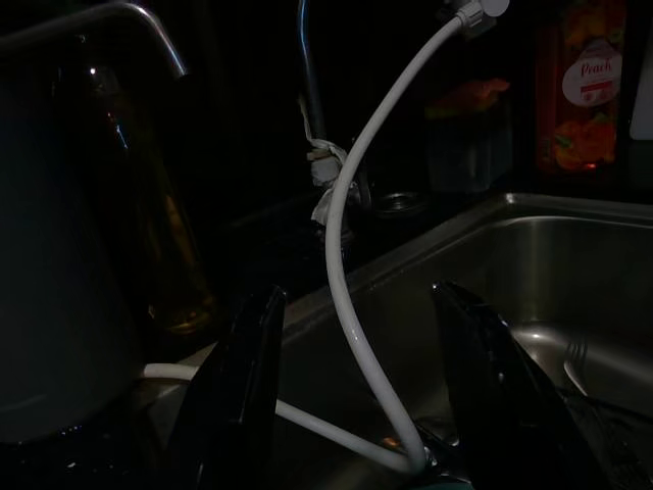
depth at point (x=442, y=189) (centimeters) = 61
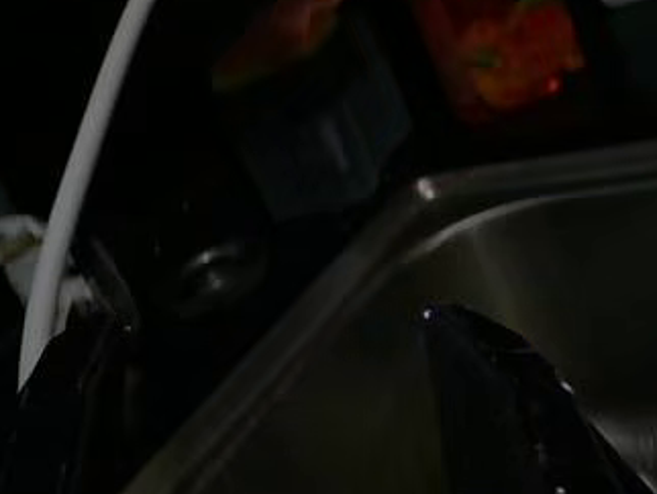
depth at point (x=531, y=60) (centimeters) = 60
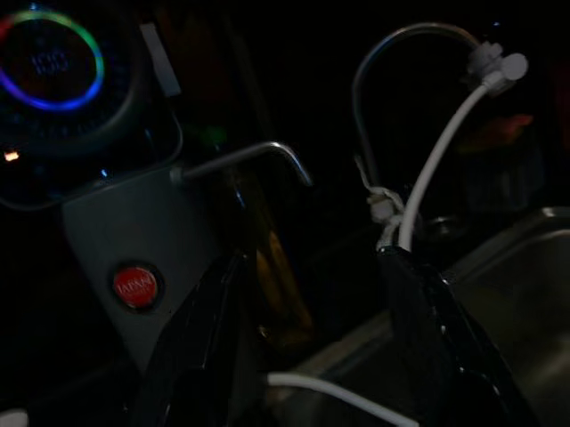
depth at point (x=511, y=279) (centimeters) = 52
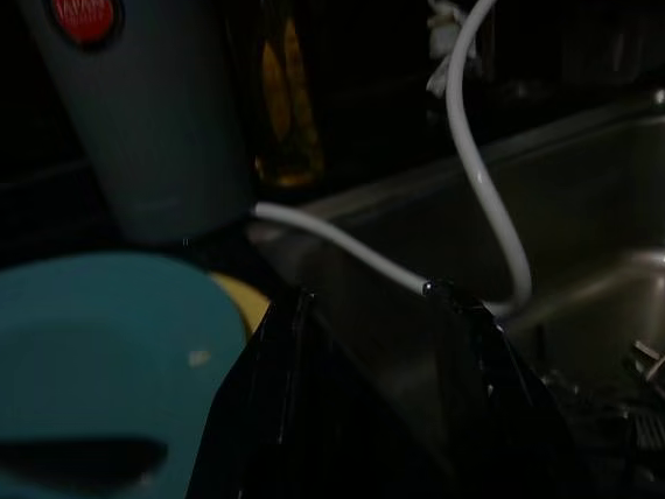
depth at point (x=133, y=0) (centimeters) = 27
